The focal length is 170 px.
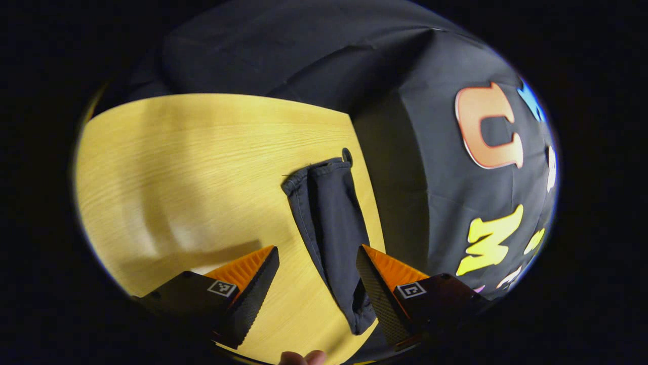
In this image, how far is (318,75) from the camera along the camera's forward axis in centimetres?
41.6

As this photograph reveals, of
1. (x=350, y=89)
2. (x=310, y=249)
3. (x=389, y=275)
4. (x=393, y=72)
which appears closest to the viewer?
(x=389, y=275)

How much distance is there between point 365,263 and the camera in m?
0.117

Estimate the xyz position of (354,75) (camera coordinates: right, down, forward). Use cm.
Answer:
(9.9, -39.3, 39.5)

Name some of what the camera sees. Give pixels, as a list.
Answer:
- cuffs (324, 173)

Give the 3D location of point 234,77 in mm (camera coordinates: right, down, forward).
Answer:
(-299, -409, 367)

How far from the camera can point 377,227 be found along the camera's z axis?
1.720ft

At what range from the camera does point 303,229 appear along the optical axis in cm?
22.5

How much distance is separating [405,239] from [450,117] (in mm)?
478

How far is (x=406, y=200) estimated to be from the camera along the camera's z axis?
46.1 centimetres

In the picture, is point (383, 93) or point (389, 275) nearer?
point (389, 275)

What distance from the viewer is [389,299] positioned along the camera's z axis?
0.211ft

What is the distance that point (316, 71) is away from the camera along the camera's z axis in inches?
15.80

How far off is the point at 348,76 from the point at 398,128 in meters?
0.247

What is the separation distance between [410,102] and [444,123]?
0.376ft

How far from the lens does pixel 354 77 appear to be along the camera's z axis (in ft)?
1.313

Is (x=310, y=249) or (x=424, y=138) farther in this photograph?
(x=424, y=138)

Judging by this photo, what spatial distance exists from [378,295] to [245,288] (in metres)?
0.086
